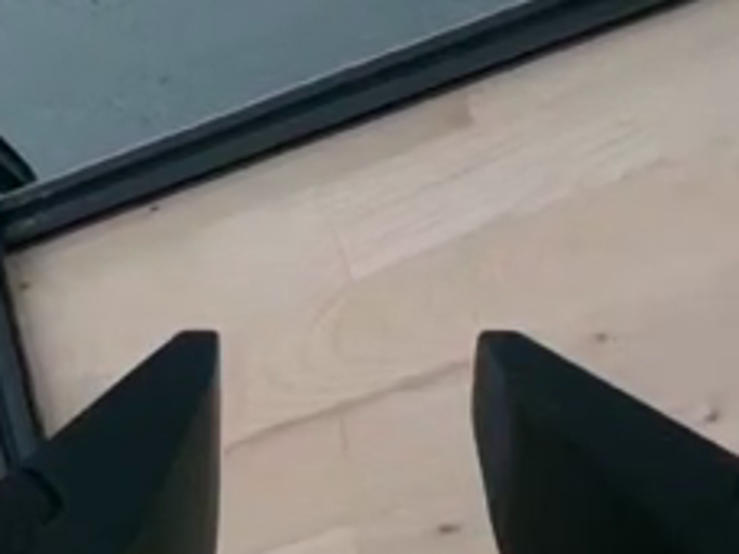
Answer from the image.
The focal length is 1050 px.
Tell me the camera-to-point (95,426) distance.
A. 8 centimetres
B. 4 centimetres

A

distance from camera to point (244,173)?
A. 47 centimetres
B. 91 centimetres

A

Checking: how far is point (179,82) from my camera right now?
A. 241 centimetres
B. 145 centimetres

B

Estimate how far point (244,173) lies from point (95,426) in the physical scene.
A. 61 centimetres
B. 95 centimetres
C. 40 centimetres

C

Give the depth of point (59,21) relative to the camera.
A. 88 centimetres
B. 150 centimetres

B

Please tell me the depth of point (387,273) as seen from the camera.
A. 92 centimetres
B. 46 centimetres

B

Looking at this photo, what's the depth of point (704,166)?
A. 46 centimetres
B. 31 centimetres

A

